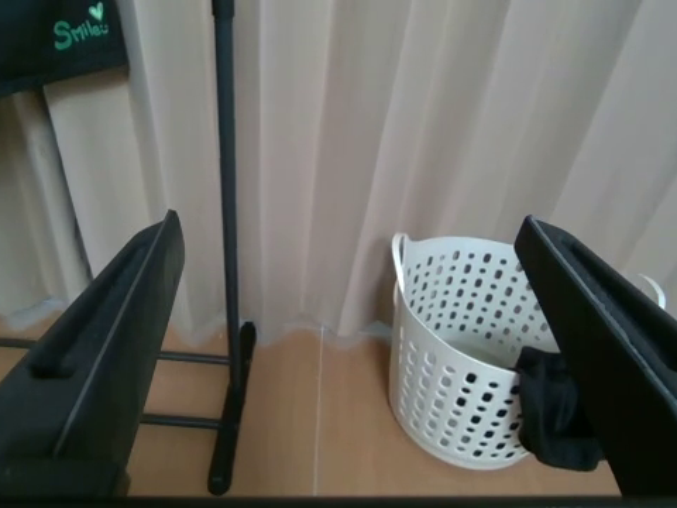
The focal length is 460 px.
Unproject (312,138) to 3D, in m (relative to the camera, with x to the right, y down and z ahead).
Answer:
(-0.053, -0.224, 0.889)

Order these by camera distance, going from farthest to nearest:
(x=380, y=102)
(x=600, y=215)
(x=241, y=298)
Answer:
1. (x=241, y=298)
2. (x=600, y=215)
3. (x=380, y=102)

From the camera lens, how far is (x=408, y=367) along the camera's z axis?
33.48 inches

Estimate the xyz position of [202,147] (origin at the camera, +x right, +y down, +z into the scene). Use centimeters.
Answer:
(-26.6, -20.6, 87.1)

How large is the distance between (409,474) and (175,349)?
601 mm

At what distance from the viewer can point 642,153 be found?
0.852 meters

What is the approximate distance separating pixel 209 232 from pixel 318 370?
1.350 feet

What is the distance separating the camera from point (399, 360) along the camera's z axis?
88.3 cm

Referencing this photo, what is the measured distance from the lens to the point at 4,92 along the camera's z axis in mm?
636

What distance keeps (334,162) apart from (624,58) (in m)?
0.510

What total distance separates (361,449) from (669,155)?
80.7 cm

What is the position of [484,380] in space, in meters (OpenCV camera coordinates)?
(0.229, 0.200, 0.731)

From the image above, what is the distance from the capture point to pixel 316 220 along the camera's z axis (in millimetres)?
1005

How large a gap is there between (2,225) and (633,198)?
4.304ft

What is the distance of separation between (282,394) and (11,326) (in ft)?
2.251

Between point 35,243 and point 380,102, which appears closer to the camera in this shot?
point 380,102

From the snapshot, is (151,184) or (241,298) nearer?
(151,184)

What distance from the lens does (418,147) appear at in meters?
0.874

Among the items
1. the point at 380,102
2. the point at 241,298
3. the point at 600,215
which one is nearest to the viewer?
the point at 380,102

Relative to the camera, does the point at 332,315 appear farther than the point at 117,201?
Yes

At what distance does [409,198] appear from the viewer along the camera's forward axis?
3.109 ft

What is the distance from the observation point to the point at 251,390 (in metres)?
1.013

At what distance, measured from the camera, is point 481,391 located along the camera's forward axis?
29.44 inches
